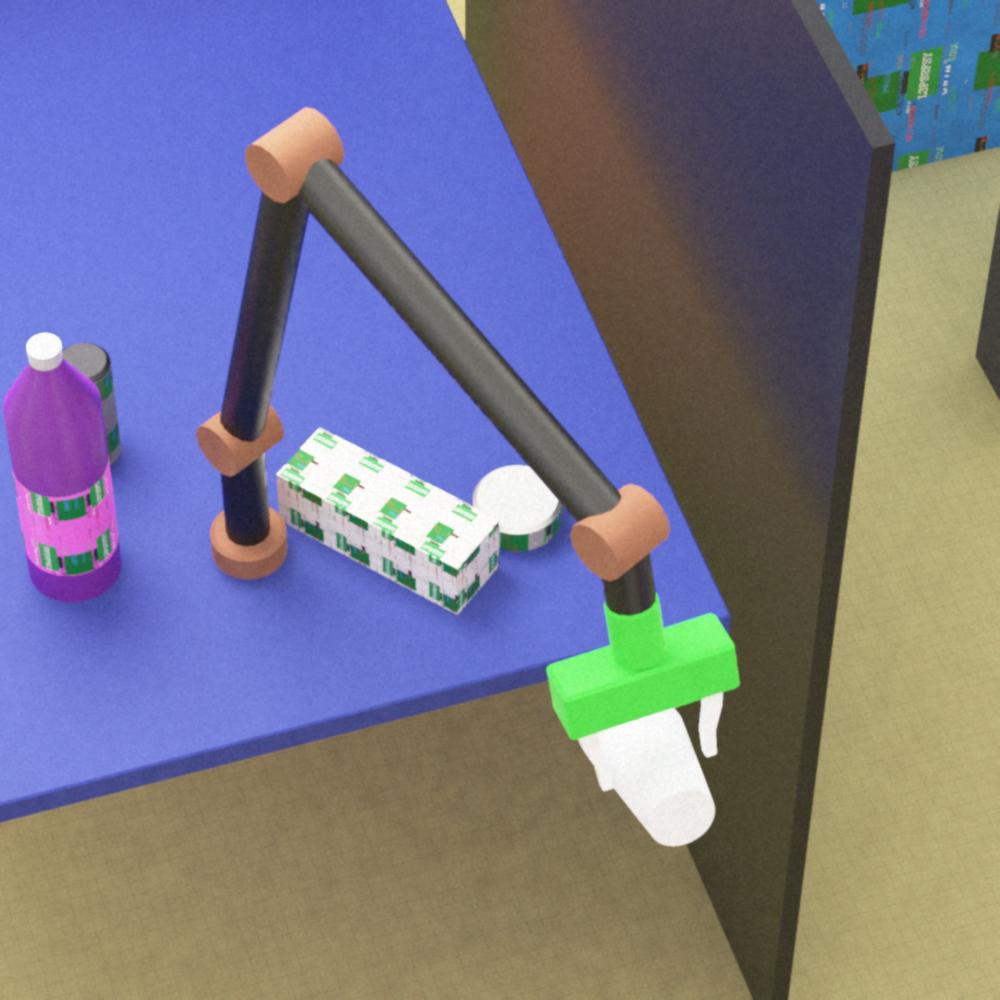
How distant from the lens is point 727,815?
388.3cm

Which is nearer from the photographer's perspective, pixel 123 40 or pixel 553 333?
pixel 553 333

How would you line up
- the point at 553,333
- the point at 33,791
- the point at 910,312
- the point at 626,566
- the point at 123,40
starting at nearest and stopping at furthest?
the point at 626,566 < the point at 33,791 < the point at 553,333 < the point at 123,40 < the point at 910,312

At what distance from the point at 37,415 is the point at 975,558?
1.587 m

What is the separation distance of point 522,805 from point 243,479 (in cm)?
98.9

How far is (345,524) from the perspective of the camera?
10.950 ft

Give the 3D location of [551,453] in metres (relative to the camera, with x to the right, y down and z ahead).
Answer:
(0.041, -0.037, 2.846)

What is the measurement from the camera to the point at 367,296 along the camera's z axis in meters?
3.590

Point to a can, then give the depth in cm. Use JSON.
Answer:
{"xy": [519, 507], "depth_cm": 336.9}

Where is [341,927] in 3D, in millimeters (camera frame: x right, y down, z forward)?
(-180, 486, 4031)

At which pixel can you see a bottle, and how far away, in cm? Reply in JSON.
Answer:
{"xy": [62, 476], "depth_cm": 319.8}

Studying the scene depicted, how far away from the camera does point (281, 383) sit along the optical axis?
3515mm

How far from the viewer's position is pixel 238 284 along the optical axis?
11.811 ft

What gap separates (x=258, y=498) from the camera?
3.291 metres

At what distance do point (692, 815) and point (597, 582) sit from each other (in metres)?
0.424

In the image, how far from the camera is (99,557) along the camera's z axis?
3.305 m

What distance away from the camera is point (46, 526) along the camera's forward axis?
325.5cm

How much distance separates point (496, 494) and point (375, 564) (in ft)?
0.441
